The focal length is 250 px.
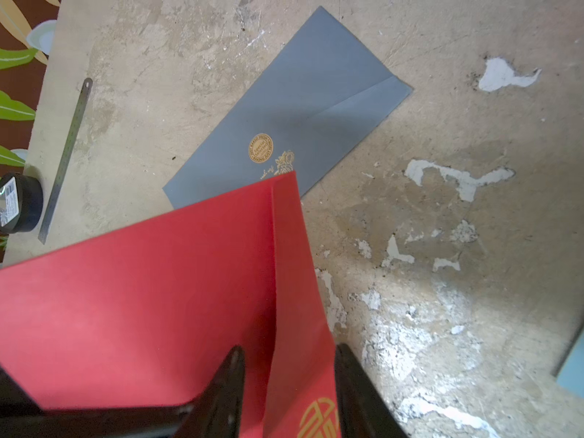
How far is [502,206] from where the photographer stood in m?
0.158

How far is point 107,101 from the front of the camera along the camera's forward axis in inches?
12.02

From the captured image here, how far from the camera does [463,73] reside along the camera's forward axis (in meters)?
0.170

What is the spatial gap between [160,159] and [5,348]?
223 mm

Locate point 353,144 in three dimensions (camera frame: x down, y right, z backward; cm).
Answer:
(-5.4, 4.7, -19.1)

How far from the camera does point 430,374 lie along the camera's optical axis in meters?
0.166

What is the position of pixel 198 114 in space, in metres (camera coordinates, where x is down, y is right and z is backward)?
(-0.101, -0.097, -0.251)

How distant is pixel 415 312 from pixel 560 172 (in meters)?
0.116

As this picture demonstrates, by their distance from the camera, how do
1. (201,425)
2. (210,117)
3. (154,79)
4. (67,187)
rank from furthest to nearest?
(67,187)
(154,79)
(210,117)
(201,425)

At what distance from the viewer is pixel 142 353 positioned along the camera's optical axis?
0.079 m

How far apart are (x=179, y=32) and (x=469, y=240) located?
33.2cm

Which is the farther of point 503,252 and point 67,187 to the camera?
point 67,187

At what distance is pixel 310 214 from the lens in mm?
202

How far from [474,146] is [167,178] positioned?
27.1cm

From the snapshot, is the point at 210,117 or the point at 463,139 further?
the point at 210,117

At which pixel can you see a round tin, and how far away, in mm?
(15,203), 328 mm

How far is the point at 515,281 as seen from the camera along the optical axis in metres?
0.154

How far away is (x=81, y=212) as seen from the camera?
0.310 meters

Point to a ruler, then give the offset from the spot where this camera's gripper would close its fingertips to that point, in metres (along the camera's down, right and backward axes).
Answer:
(65, 158), offset (-0.127, -0.311, -0.235)

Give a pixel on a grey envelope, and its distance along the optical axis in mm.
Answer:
(291,114), 212 mm
